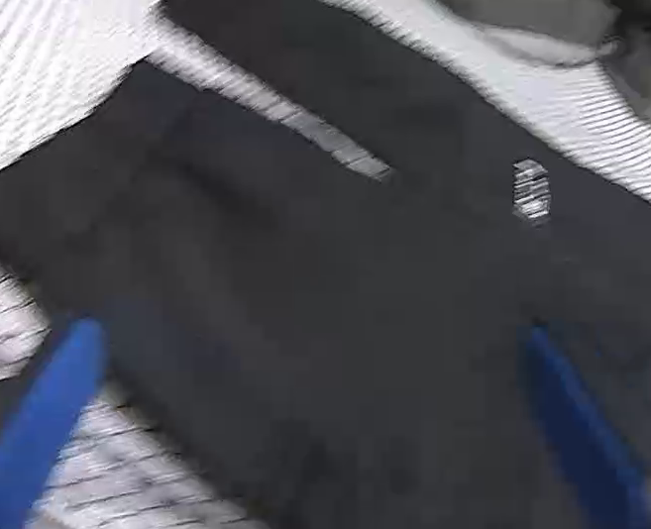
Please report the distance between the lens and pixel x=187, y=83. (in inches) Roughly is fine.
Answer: Depth: 11 in.
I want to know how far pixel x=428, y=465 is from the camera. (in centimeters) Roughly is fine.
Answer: It's 22 cm away.
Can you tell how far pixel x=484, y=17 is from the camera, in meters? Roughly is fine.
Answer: It's 0.69 m away.
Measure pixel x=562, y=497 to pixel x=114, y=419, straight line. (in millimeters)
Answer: Just about 186 mm.
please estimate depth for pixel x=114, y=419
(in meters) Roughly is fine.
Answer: It's 0.18 m away.
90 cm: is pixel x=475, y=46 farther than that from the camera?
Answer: No.
